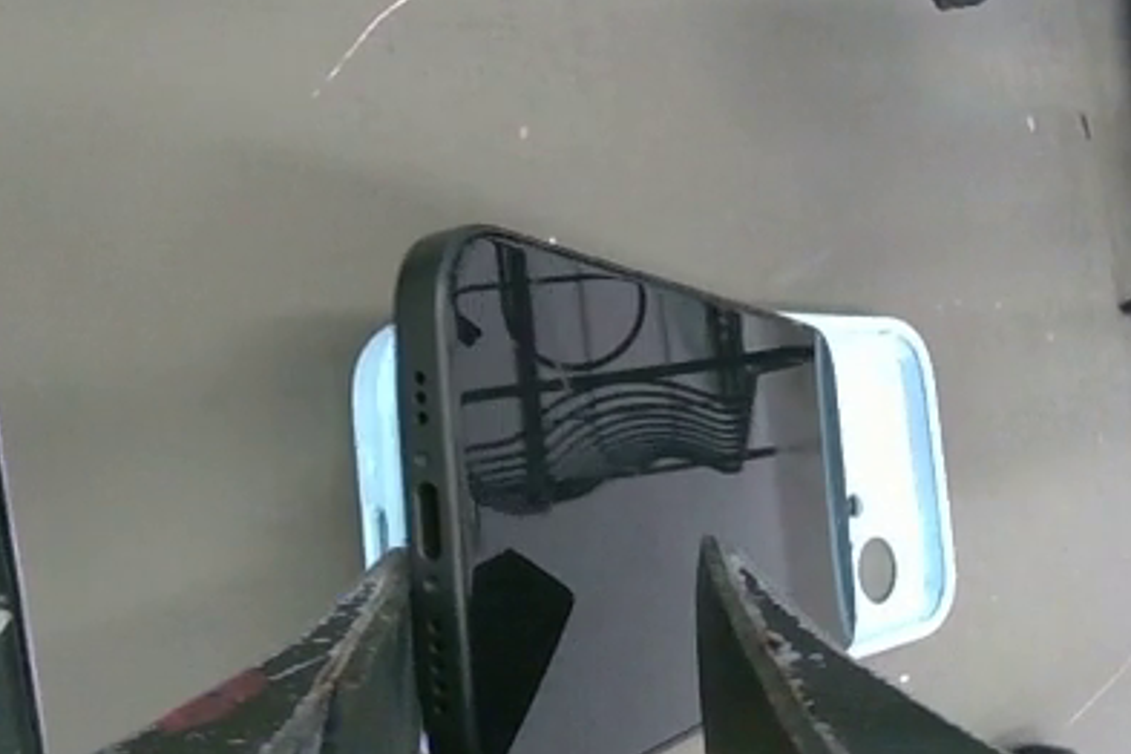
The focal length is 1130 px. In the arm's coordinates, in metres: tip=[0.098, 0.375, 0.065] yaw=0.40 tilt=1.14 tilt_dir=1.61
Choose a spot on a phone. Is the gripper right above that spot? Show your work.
Phone: pixel (600, 415)
Where the gripper would land: (547, 571)
Error right in the image ≈ 0.013 m
Error up in the image ≈ 0.024 m
Image right, in the arm's axes = (cos(yaw), sin(yaw)) = (cos(0.40), sin(0.40)) = (0.921, 0.389)
Image up, in the arm's axes = (-sin(yaw), cos(yaw)) = (-0.389, 0.921)
Move = error right × image right + error up × image up = 0.013 × (0.921, 0.389) + 0.024 × (-0.389, 0.921) = (0.003, 0.027) m
Target = tip + move = (0.098, 0.375) + (0.003, 0.027) = (0.101, 0.402) m
Length of the move = √(0.003² + 0.027²) = 0.027 m
Lined up (within 0.02 m)? 0.027 ≥ 0.02, so no
